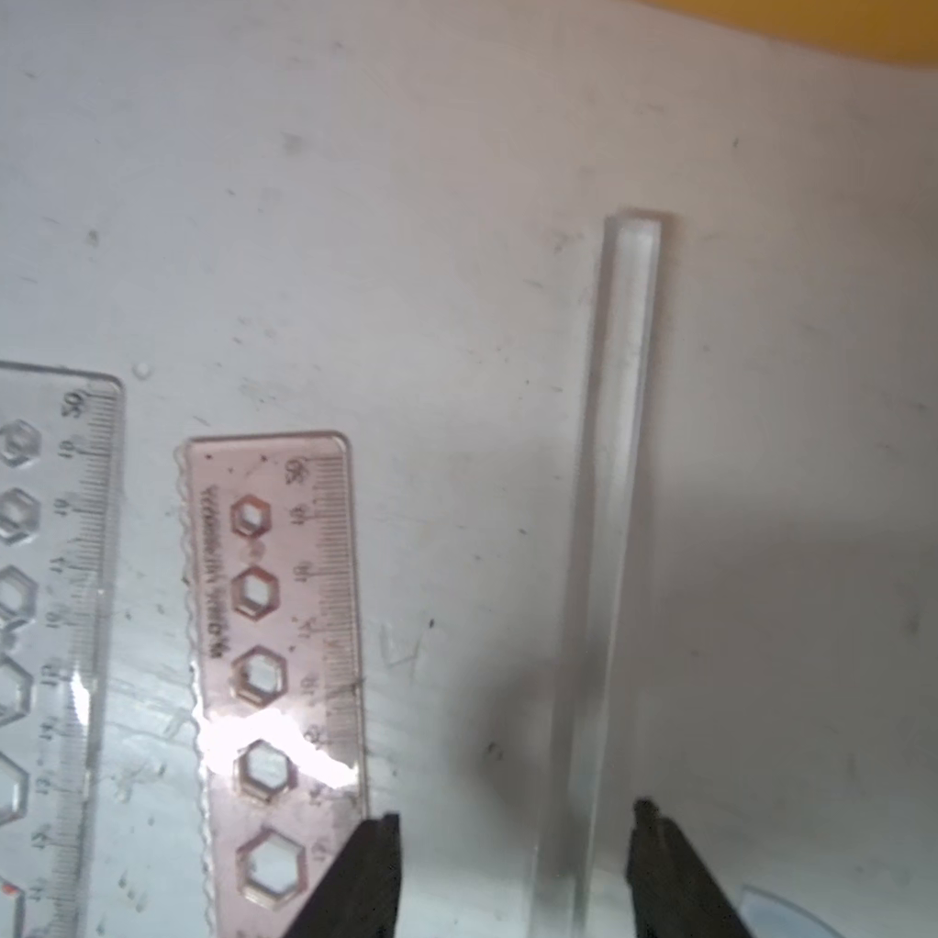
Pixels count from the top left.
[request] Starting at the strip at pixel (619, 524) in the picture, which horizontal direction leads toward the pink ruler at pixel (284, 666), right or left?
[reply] left
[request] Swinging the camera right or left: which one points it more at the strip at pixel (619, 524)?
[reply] right
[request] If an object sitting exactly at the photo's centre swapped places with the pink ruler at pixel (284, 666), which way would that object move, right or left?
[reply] left
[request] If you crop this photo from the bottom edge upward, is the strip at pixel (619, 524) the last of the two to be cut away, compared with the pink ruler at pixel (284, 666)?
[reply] yes
